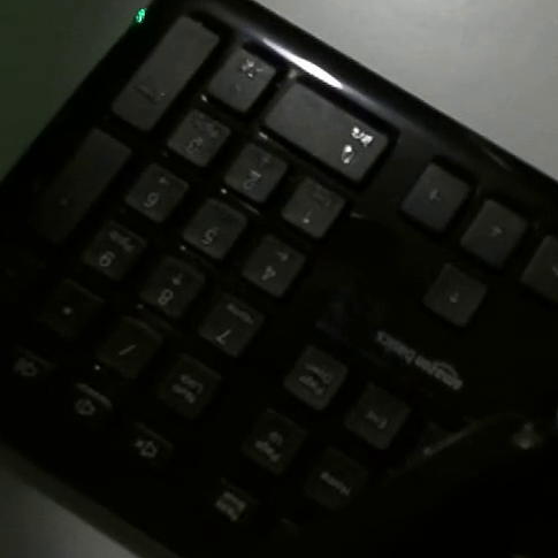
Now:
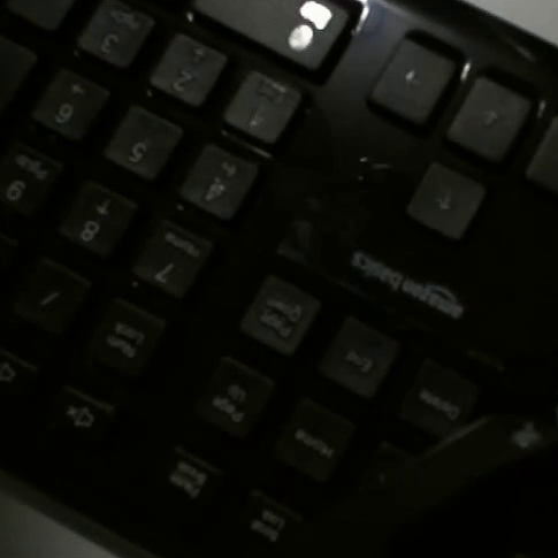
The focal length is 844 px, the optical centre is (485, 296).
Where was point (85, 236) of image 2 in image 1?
[161, 301]
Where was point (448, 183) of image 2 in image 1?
[457, 281]
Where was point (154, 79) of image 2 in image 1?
[227, 178]
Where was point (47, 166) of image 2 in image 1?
[134, 241]
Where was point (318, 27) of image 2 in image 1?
[362, 147]
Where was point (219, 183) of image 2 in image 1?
[273, 267]
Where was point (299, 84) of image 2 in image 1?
[344, 192]
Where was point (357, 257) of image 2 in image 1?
[380, 334]
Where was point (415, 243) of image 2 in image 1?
[428, 327]
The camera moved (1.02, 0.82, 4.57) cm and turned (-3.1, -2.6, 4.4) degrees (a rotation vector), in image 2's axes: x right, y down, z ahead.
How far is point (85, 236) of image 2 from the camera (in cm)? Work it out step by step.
Same point in image 1: (161, 301)
Lens distortion: small
With the camera's turn undone = (161, 301) rotated by (3.1, 2.6, -4.4) degrees = (204, 279)
Shift in x = 204 - 85 = 119 px
Pixels from centre = 204 - 485 = -281 px
Depth = (focal length * move right - pixels from centre * move ahead) / shift = (844 * 1.02 - (-281) * 4.57) / 119 = (860.88 - (-1284.17)) / 119 = 2145.05 / 119 = 18.0 cm
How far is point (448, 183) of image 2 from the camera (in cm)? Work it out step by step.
Same point in image 1: (457, 281)
Lens distortion: small
With the camera's turn undone = (457, 281) rotated by (3.1, 2.6, -4.4) degrees = (492, 236)
Shift in y = 236 - 183 = 53 px
Pixels from centre = 236 - 296 = -60 px
Depth = (focal length * move down - pixels from centre * move ahead) / shift = (844 * 0.82 - (-60) * 4.57) / 53 = (692.08 - (-274.2)) / 53 = 966.28 / 53 = 18.2 cm
